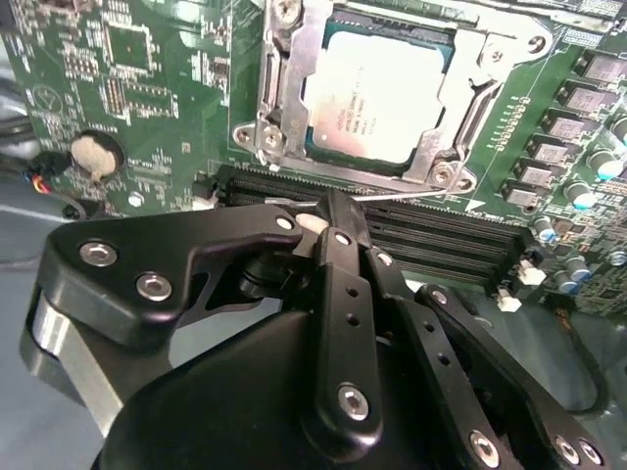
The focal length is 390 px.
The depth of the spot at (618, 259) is 18.0 centimeters.
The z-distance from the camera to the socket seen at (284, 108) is 14.6 centimeters.
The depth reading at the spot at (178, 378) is 6.1 centimeters.
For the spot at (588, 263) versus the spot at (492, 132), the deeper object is the spot at (588, 263).
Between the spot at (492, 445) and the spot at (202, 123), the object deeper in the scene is the spot at (202, 123).
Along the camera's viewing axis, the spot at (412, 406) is 7.7 centimeters out.
